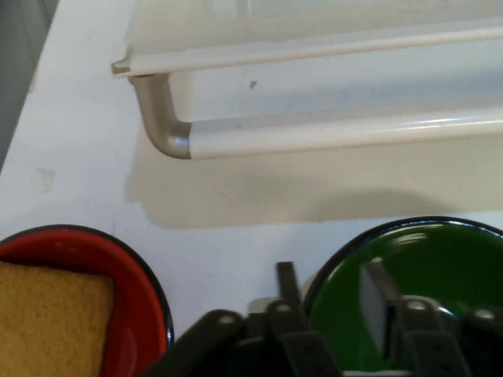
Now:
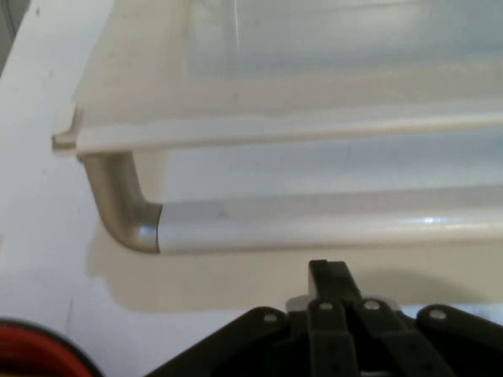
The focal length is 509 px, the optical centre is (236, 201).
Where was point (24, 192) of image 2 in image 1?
[70, 135]
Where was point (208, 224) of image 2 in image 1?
[226, 134]
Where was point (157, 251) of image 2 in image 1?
[188, 157]
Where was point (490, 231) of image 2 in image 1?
[441, 132]
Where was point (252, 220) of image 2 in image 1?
[261, 130]
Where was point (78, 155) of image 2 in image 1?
[130, 77]
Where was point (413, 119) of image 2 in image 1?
[377, 41]
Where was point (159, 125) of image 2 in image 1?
[190, 52]
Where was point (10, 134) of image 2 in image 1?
[56, 87]
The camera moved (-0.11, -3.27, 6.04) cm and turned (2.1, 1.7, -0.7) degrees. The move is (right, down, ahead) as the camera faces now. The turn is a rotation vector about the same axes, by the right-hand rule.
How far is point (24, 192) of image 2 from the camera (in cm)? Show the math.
Same point in image 1: (70, 135)
Lens distortion: small
Corrected for the turn = (70, 135) rotated by (-2.1, -1.7, 0.7) degrees = (55, 151)
Disparity in y = 151 - 192 = -41 px
Pixels from centre = 151 - 201 = -50 px
Depth = (focal length * move down - pixels from centre * move ahead) / disparity = (509 * (-3.27) - (-50) * 6.04) / (-41) = (-1664.43 - (-302)) / (-41) = -1362.43 / (-41) = 33.2 cm
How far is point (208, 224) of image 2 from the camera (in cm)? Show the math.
Same point in image 1: (226, 134)
Lens distortion: small
Corrected for the turn = (226, 134) rotated by (-2.1, -1.7, 0.7) degrees = (212, 153)
Disparity in y = 153 - 224 = -71 px
Pixels from centre = 153 - 201 = -48 px
Depth = (focal length * move down - pixels from centre * move ahead) / disparity = (509 * (-3.27) - (-48) * 6.04) / (-71) = (-1664.43 - (-289.92)) / (-71) = -1374.51 / (-71) = 19.4 cm
